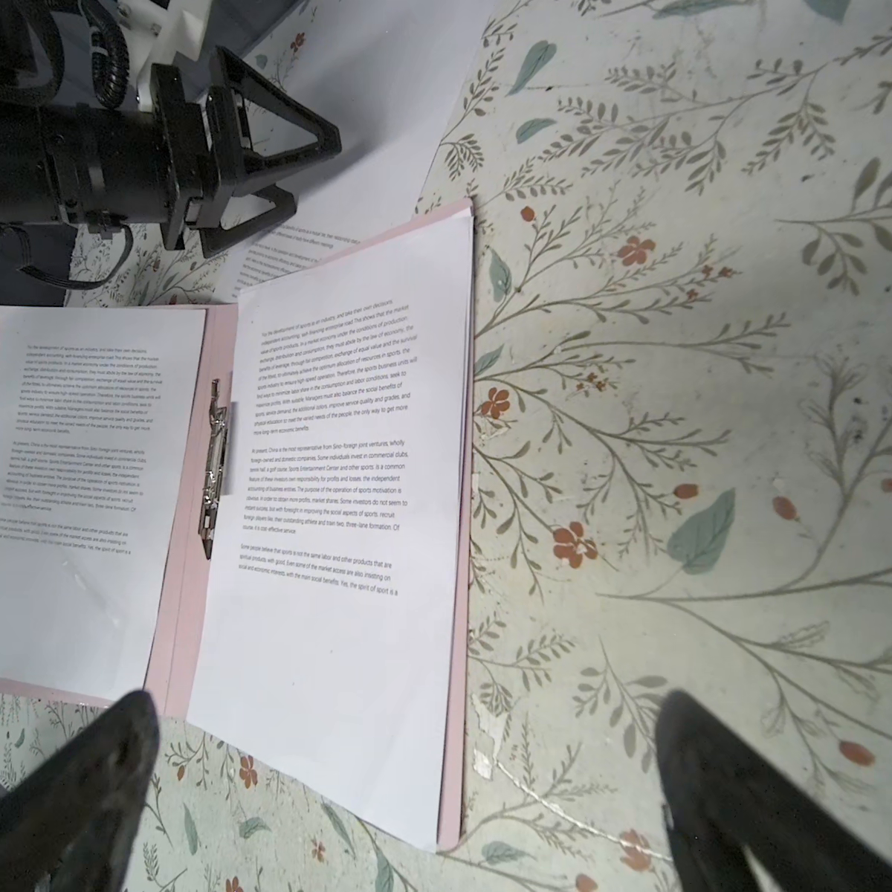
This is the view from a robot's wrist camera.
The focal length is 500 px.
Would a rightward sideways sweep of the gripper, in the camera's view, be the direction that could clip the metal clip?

no

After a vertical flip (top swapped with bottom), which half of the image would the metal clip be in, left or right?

left

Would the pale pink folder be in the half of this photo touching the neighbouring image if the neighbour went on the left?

yes

